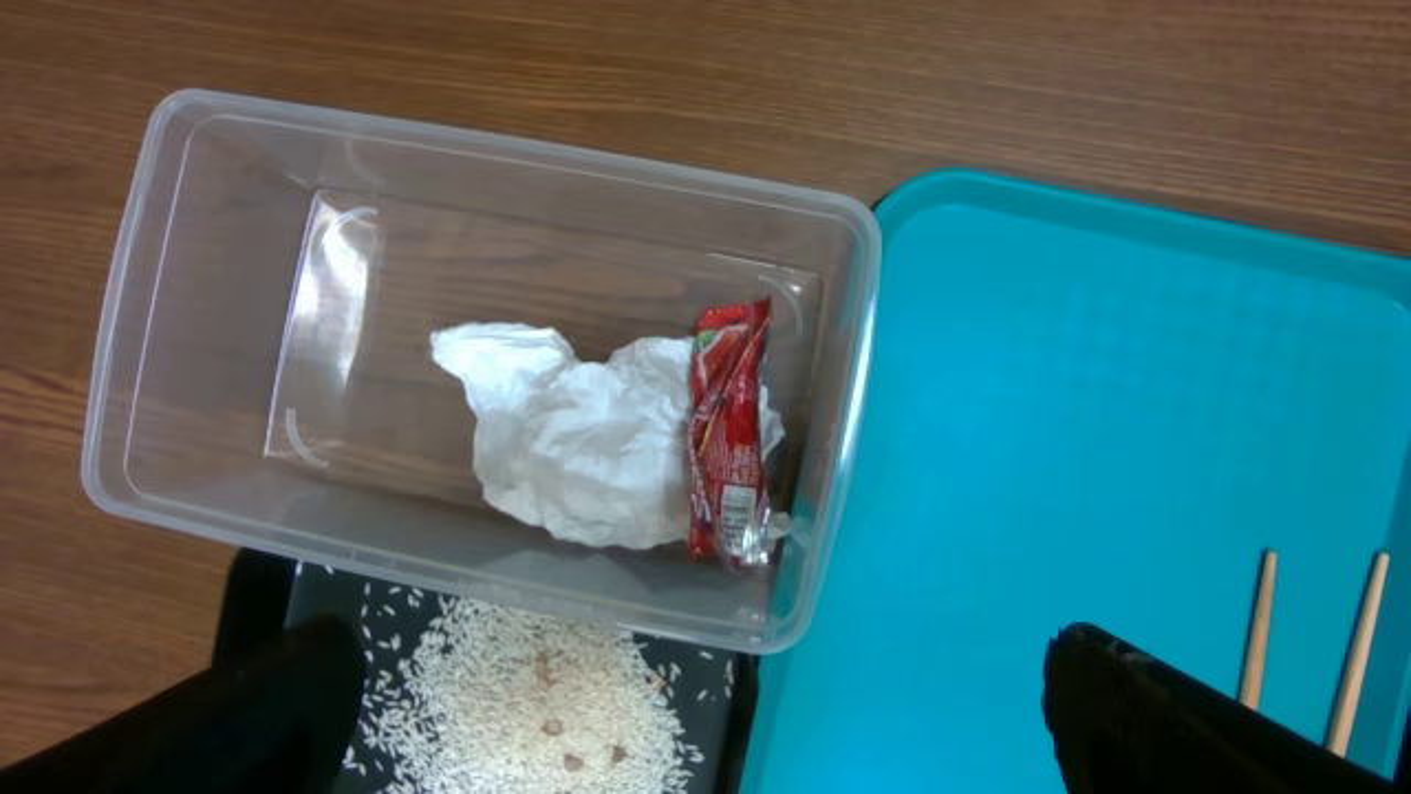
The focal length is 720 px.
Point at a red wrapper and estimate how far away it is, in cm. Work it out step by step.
Pixel: (733, 329)
Opposite edges: (728, 307), (728, 565)
Apparent size = 565 - 307 = 258 px
Actual size ~ 12.8 cm
Distance = focal length * actual size / apparent size = 720 * 12.8 / 258 = 35.7 cm
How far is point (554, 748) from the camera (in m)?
0.379
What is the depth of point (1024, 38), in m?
0.378
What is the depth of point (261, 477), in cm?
38.2
